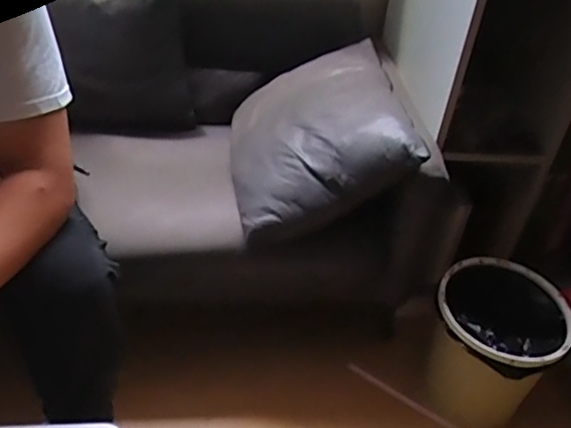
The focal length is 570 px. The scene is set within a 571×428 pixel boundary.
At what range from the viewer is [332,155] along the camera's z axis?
1.020 m

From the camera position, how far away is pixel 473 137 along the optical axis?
4.180 feet

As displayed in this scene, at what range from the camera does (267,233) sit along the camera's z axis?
1.068 meters

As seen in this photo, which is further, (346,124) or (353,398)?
(353,398)

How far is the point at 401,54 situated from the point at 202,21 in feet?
2.144

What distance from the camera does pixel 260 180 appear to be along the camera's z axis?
3.558 feet

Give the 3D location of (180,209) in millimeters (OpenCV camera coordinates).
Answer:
(-214, -10, 1168)

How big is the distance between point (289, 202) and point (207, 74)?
44.2cm

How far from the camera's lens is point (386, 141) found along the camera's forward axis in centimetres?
98.7

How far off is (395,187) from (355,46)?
0.375m

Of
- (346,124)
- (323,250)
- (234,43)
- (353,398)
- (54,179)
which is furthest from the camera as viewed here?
(234,43)

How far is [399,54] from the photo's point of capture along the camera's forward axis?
4.201ft

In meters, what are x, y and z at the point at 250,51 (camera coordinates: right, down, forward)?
(-0.099, -0.460, 1.621)

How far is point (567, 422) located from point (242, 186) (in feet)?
2.955

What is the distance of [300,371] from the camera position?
1277 millimetres

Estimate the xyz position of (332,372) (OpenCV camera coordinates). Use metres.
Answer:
(0.107, 0.359, 1.294)

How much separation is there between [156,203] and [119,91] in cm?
26.1

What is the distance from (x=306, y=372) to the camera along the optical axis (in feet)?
4.195

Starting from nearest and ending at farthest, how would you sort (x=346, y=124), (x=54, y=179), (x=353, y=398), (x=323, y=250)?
(x=54, y=179)
(x=346, y=124)
(x=323, y=250)
(x=353, y=398)

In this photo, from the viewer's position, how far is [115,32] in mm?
1162

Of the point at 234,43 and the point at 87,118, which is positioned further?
the point at 234,43

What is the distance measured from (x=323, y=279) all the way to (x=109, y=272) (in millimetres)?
558

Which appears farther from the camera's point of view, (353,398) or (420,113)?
(353,398)
